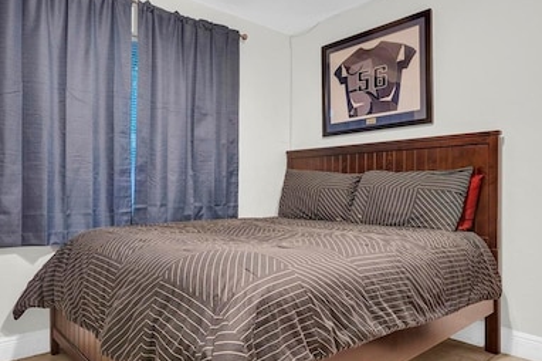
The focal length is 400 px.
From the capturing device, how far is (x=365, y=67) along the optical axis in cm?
316

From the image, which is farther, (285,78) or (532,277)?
(285,78)

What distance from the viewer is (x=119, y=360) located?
1213mm

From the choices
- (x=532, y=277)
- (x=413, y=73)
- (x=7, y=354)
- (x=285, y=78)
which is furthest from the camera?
(x=285, y=78)

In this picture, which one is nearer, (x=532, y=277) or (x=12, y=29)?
(x=12, y=29)

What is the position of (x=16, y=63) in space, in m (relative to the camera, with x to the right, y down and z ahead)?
(-1.37, -0.63, 1.96)

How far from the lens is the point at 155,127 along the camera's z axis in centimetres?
256

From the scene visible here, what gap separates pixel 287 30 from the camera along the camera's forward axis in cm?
365

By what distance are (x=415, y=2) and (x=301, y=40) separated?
102 centimetres

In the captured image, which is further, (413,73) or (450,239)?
(413,73)

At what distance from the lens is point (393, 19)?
119 inches

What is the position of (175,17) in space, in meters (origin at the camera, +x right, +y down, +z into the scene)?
(-0.68, -1.13, 2.73)

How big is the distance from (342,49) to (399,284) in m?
2.27

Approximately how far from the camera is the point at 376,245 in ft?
5.52

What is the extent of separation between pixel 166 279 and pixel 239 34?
2498mm

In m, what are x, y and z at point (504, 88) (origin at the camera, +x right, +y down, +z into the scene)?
(1.34, -0.53, 2.56)

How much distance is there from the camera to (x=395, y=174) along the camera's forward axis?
2685 mm

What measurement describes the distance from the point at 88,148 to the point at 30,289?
84 cm

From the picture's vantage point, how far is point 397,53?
297 cm

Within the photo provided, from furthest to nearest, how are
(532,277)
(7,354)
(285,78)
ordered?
(285,78) > (532,277) > (7,354)

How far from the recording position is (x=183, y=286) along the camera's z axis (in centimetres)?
112

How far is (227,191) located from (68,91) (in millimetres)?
1350

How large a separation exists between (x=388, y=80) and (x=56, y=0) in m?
2.26
